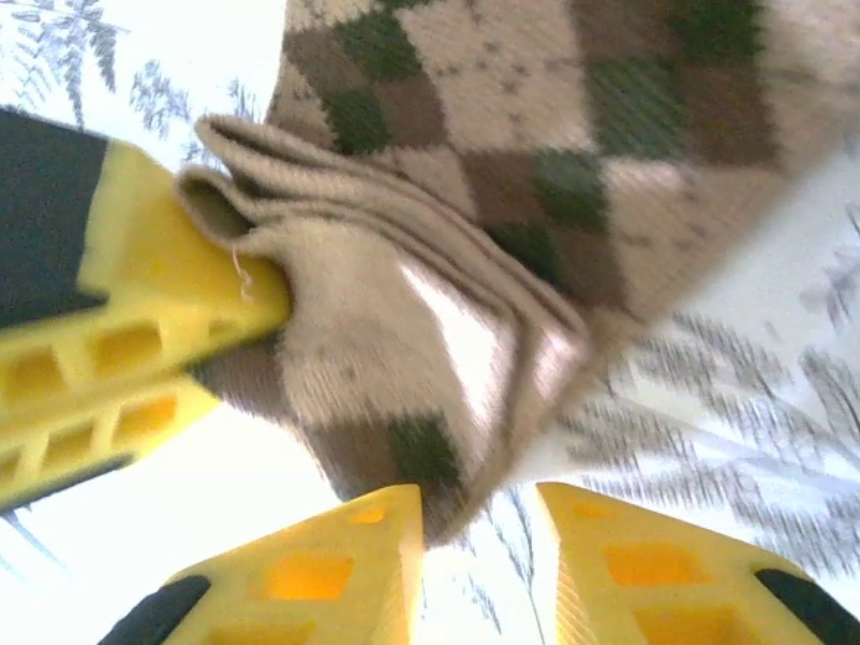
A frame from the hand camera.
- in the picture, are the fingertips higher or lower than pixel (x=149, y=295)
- lower
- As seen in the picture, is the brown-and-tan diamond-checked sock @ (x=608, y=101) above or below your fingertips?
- above
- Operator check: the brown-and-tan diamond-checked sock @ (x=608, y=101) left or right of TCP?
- right
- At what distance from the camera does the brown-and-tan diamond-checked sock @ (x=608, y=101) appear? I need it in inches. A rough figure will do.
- 3 inches
